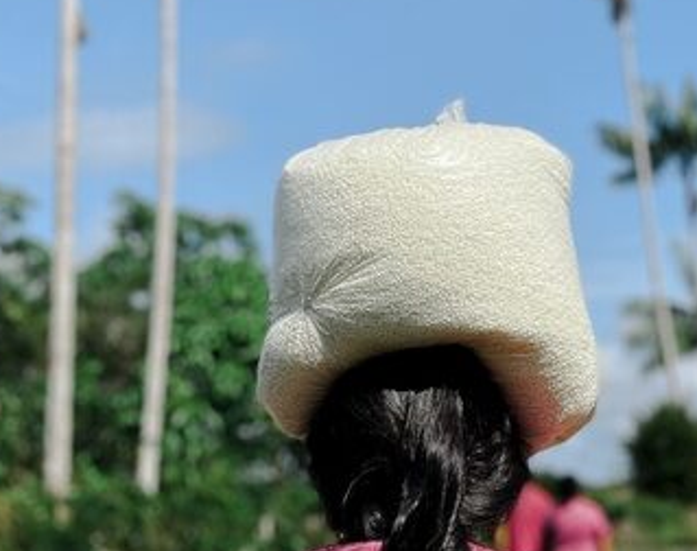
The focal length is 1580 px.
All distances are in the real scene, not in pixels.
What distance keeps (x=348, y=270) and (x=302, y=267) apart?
77 millimetres

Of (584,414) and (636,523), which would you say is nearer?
(584,414)

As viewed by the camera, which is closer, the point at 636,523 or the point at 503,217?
the point at 503,217

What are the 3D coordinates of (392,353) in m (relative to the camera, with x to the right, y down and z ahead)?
(0.05, 0.08, 1.74)

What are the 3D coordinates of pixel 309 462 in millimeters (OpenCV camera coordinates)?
(-44, 209, 1790)

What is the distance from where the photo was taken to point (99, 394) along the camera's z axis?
22538 millimetres

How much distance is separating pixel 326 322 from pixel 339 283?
0.05m

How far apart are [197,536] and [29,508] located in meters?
1.63

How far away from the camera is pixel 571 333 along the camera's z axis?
178 centimetres

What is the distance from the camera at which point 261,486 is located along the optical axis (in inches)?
664

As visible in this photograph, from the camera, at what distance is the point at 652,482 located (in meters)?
25.5

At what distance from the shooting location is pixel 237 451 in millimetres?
21895

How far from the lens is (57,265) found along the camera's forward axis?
17.1m

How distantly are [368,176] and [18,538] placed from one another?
13449 millimetres

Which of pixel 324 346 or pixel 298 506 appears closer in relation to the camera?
pixel 324 346

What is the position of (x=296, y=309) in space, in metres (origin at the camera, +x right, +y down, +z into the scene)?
(-0.06, 0.04, 1.79)

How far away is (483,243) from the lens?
5.62 feet

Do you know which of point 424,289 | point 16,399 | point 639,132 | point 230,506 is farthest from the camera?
point 639,132

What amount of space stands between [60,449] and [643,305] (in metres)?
27.4

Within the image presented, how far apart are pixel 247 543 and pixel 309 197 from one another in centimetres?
1357

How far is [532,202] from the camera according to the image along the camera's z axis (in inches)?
69.7

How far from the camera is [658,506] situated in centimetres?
2401

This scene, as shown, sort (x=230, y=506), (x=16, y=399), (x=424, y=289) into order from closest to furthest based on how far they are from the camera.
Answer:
(x=424, y=289) < (x=230, y=506) < (x=16, y=399)
